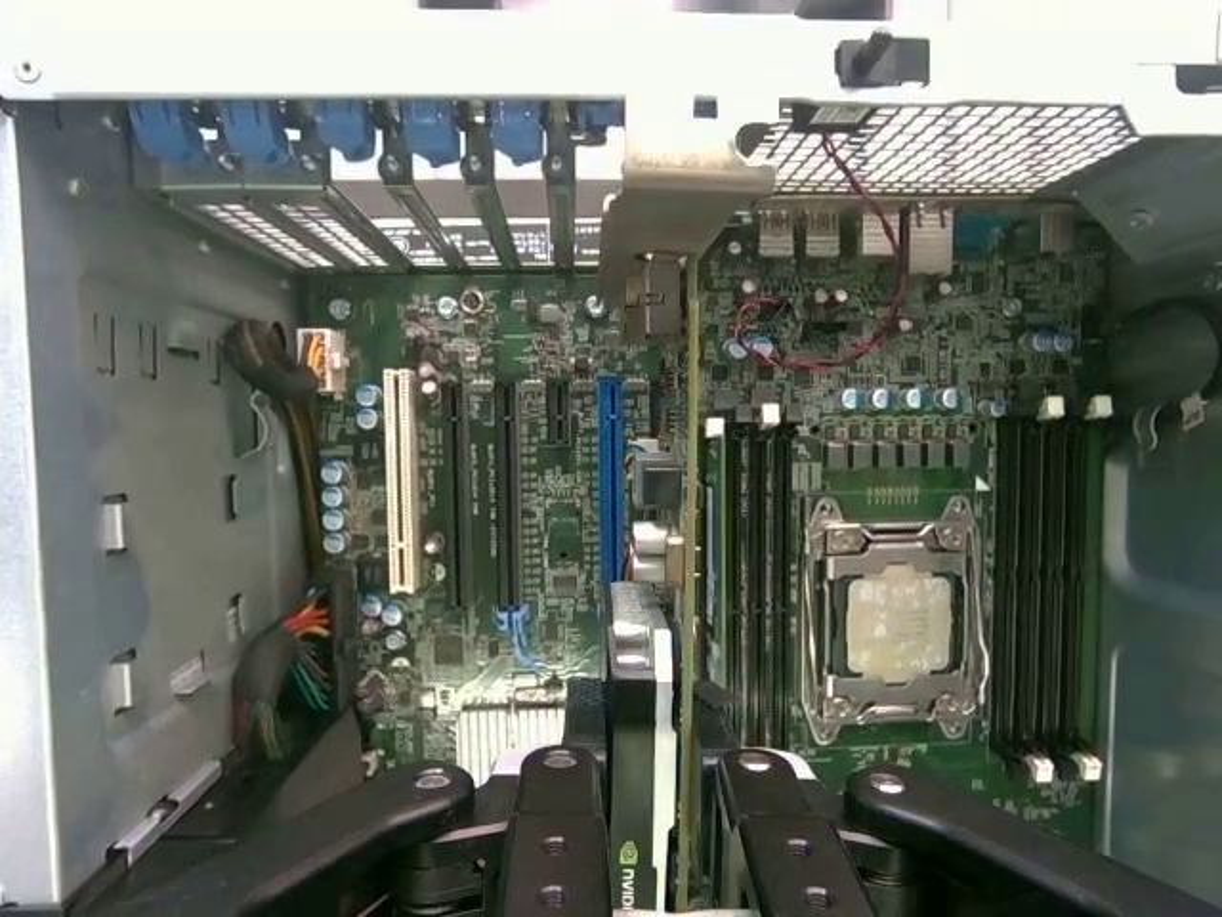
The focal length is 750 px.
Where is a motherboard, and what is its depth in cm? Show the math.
Location: (898, 495)
Edges: (324, 504), (1096, 528)
Span in pixels = sqrt((1096 - 324)**2 + (528 - 504)**2) = 772 px
Real span ~ 31.6 cm
Depth = focal length * real span / span in pixels = 750 * 31.6 / 772 = 30.7 cm
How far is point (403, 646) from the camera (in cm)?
30.1
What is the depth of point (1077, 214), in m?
0.28
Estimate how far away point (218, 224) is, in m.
0.21
